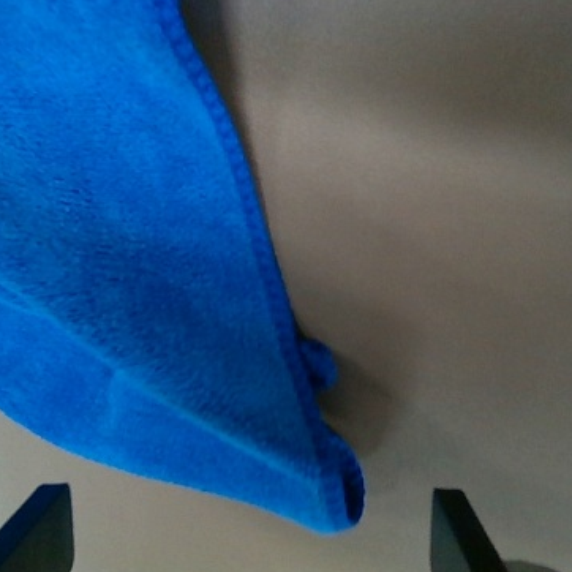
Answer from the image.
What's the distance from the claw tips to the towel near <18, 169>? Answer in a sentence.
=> Measured at the fingertips, my distance to the towel near <18, 169> is 0.115 m.
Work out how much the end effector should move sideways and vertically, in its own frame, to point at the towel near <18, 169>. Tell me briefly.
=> It's 0.069 m to the left and 0.089 m up.
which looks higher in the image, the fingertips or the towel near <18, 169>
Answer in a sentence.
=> The towel near <18, 169> is higher in the image.
